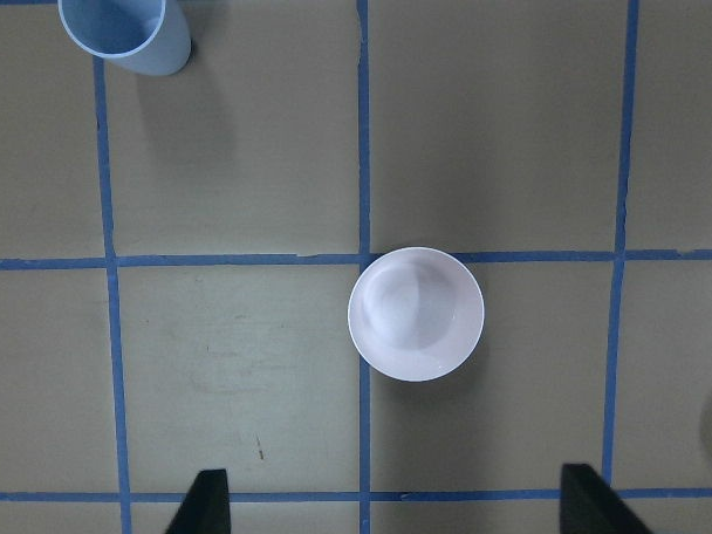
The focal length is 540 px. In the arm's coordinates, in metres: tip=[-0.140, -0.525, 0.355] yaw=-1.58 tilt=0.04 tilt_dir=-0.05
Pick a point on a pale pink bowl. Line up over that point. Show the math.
Pale pink bowl: pixel (416, 314)
Going straight down, the gripper lands at: (364, 315)
Gap right in the image ≈ 0.049 m
Gap up in the image ≈ -0.001 m
Image right, in the arm's axes = (cos(yaw), sin(yaw)) = (cos(-1.58), sin(-1.58)) = (-0.009, -1.000)
Image up, in the arm's axes = (-sin(yaw), cos(yaw)) = (1.000, -0.009)
Move = gap right × image right + gap up × image up = 0.049 × (-0.009, -1.000) + (-0.001) × (1.000, -0.009) = (-0.001, -0.049) m
New position = tip + move = (-0.140, -0.525) + (-0.001, -0.049) = (-0.141, -0.574) m
Distance to move = √((-0.001)² + (-0.049)²) = 0.049 m
Already lined up (within 0.02 m)? 0.049 ≥ 0.02, so no
